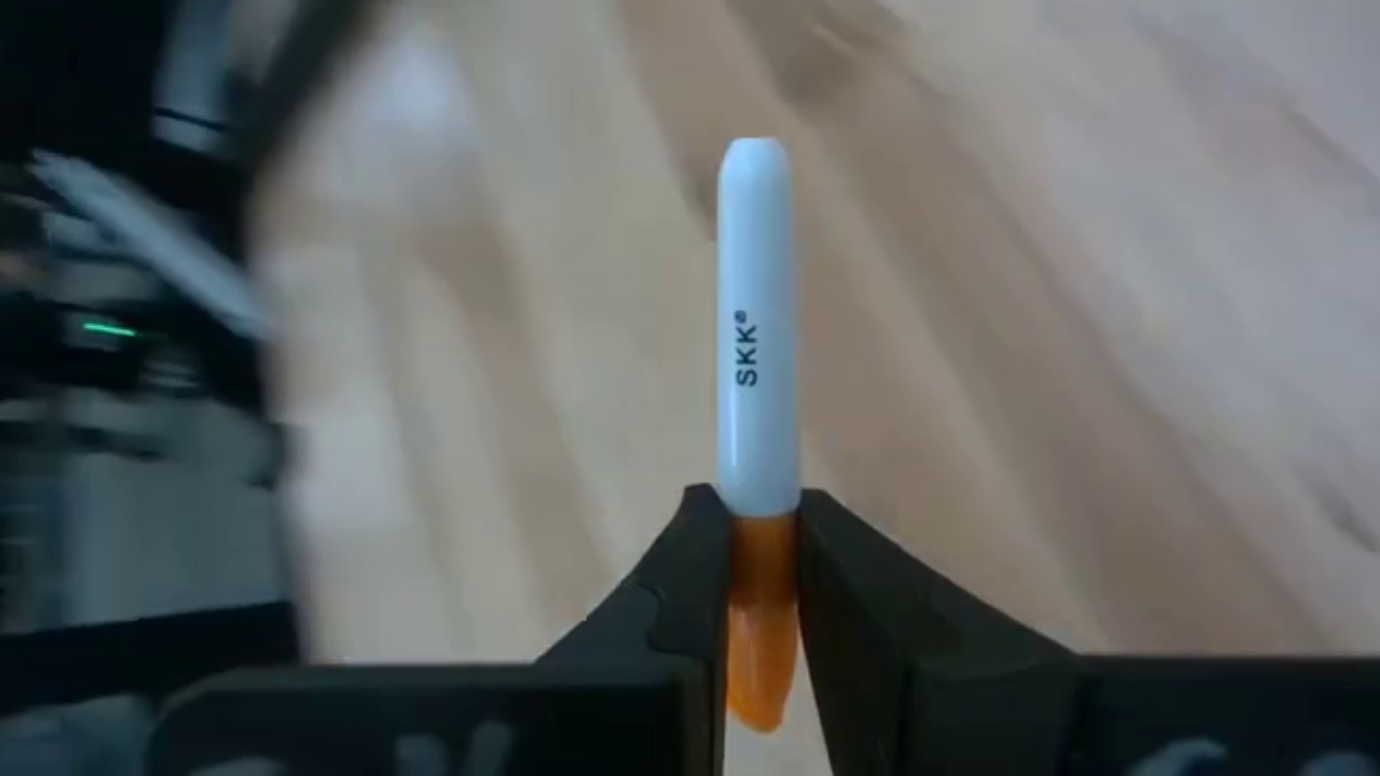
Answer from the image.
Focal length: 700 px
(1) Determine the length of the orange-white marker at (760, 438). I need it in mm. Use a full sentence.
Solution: Lengthwise, the orange-white marker at (760, 438) comes in at around 84 mm.
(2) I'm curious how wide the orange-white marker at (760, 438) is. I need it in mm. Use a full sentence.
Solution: The true width of the orange-white marker at (760, 438) is 11 mm.
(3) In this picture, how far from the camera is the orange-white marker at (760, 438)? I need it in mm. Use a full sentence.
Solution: The orange-white marker at (760, 438) sits 98 mm from the camera.
